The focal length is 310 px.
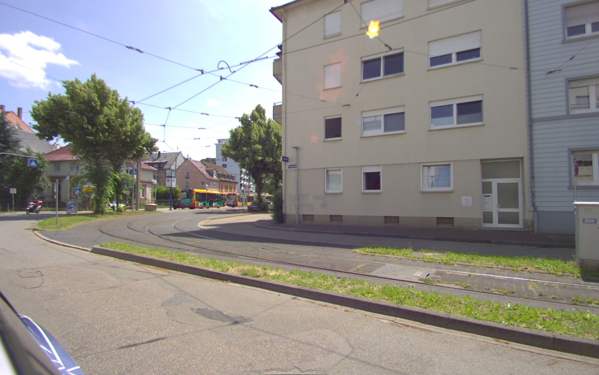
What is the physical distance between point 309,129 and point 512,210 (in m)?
11.1

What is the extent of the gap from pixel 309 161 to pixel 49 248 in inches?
506

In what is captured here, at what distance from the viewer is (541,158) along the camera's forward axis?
13334 millimetres

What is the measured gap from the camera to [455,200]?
14.9 metres

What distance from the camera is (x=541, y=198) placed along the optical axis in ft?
43.5

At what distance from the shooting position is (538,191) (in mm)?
13332

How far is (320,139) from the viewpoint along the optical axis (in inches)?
728

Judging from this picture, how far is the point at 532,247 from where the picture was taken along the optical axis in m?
11.3

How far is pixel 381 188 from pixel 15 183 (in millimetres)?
47199

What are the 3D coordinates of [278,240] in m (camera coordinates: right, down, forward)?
(-0.66, 2.13, 12.68)

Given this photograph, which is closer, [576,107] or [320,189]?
[576,107]

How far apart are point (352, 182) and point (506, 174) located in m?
7.27

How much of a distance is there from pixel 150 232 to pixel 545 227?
1797 centimetres

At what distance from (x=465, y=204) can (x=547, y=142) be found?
4.01m

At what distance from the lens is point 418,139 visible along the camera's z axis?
15786mm

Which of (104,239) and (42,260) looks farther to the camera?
(104,239)

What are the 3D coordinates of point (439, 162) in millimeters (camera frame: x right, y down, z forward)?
(7077, -1169, 15271)

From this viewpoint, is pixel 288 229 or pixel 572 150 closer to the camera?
pixel 572 150

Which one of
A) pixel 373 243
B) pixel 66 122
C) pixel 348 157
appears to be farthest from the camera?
pixel 66 122

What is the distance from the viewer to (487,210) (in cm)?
1480

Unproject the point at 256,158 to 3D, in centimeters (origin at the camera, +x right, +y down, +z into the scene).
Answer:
(-467, -331, 3842)

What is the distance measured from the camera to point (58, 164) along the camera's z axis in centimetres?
4771

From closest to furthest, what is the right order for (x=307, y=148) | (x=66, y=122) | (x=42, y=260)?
(x=42, y=260) → (x=307, y=148) → (x=66, y=122)
